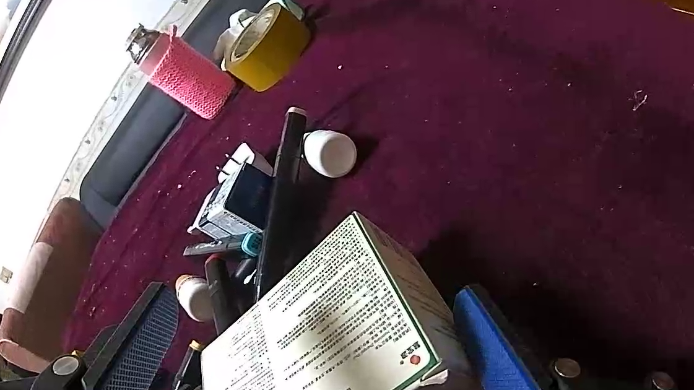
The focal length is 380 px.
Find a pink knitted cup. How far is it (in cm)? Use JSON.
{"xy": [184, 73], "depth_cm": 51.5}
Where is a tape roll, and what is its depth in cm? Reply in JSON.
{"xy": [263, 54], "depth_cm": 41.5}
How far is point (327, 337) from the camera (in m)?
0.11
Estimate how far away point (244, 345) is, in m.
0.14
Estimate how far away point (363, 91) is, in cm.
27.3
